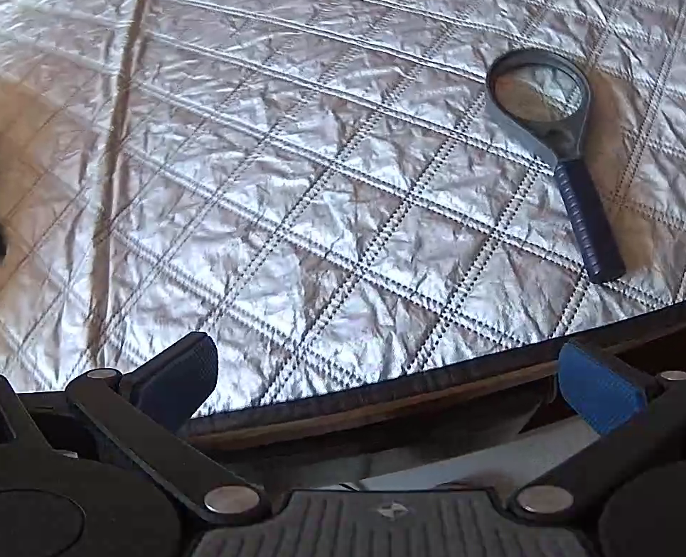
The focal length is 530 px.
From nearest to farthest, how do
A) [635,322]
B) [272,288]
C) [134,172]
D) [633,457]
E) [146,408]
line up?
[633,457] → [146,408] → [635,322] → [272,288] → [134,172]

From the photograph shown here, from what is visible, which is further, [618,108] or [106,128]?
[106,128]

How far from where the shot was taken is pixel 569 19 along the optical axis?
0.322 m

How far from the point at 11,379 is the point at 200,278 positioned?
0.460ft

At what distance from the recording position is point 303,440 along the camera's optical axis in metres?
0.270

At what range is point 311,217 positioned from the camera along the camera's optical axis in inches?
11.18

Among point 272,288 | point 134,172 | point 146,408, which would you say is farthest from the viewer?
point 134,172

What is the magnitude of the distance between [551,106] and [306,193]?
6.14 inches

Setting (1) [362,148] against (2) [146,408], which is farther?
(1) [362,148]

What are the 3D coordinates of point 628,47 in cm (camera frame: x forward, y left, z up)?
(30.0, -19.6, 15.7)

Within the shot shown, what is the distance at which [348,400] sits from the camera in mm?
239

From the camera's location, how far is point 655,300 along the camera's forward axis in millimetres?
227

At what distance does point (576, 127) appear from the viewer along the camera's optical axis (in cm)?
26.8

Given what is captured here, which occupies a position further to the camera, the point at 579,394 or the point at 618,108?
the point at 618,108

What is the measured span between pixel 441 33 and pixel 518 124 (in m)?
0.110

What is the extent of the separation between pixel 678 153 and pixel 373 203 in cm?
18.5

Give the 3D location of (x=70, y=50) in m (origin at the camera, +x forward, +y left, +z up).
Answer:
(0.418, 0.265, 0.205)

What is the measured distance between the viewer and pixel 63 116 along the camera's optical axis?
1.216ft

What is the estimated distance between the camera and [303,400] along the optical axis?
0.790 feet

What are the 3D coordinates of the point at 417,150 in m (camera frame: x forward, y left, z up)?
(0.291, -0.042, 0.072)

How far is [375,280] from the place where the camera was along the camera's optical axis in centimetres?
26.2

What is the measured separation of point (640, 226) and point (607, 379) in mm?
180

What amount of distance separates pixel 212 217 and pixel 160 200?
0.041 meters
